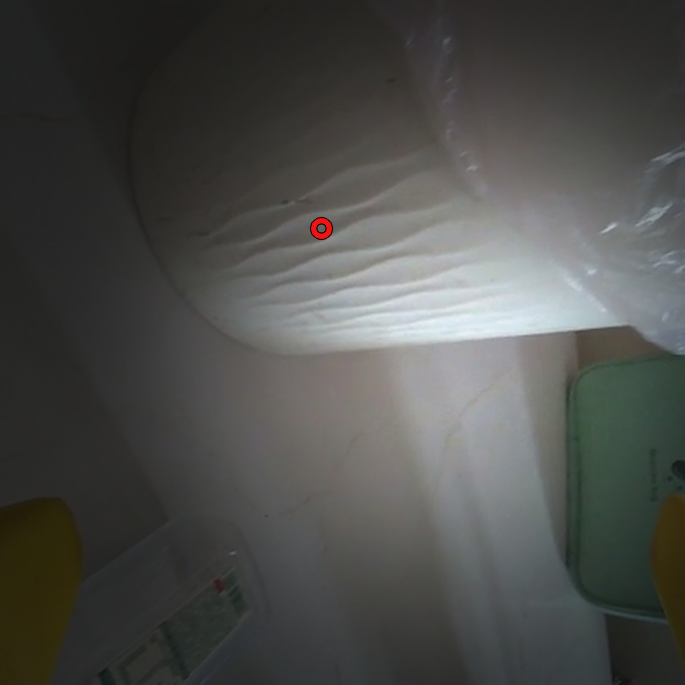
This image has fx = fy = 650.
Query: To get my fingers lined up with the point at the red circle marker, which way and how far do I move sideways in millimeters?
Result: For the fingers to line up with the point at the red circle marker, the hand should shift 17 mm to the left.
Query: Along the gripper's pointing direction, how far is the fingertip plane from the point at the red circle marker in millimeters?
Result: Only counting the approach direction, the point at the red circle marker is forward of the fingertip plane by 187 mm.
